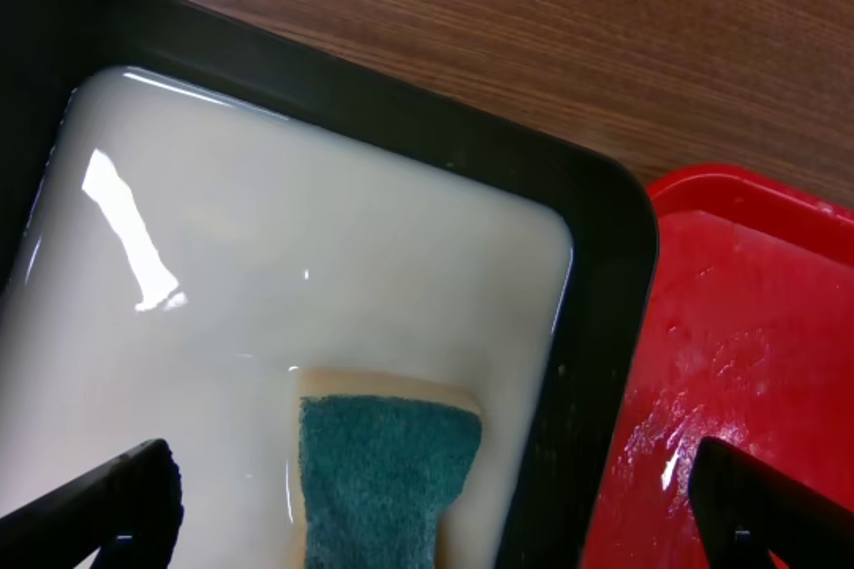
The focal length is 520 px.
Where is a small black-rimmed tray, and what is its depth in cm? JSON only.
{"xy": [29, 46], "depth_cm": 13.3}
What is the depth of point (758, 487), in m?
0.076
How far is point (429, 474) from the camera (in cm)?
14.5
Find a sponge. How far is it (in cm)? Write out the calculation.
Location: (388, 425)
Edges: (295, 467), (466, 478)
Span in pixels = √((466 − 295)² + (478 − 467)²) = 171 px
Physical span ≈ 4.8 cm
Depth = focal length × physical span ÷ span in pixels = 520 × 4.8 ÷ 171 = 14.6 cm
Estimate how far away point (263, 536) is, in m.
0.164
